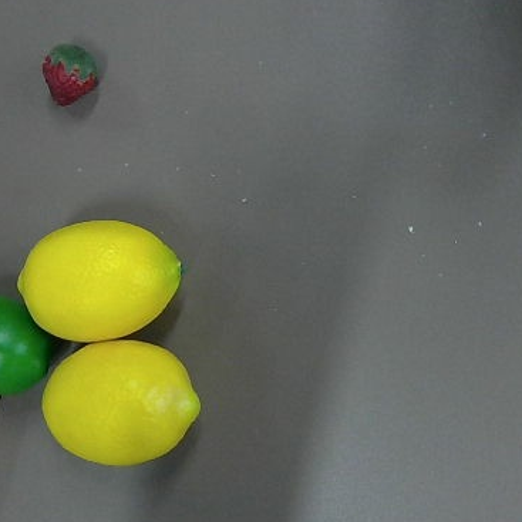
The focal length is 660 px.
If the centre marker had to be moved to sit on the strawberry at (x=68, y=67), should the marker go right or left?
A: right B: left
B
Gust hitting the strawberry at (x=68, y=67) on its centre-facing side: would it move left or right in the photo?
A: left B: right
A
